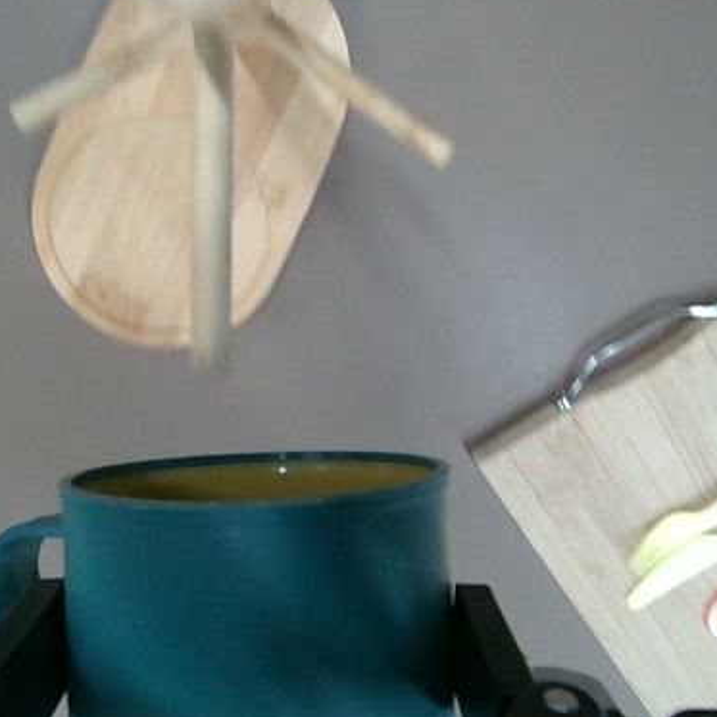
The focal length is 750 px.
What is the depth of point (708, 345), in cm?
44.1
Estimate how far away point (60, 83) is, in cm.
37.9
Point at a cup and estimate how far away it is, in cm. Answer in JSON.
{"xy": [260, 594], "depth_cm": 11.7}
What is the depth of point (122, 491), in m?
0.163
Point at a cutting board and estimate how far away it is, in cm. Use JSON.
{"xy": [662, 431], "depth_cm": 46.2}
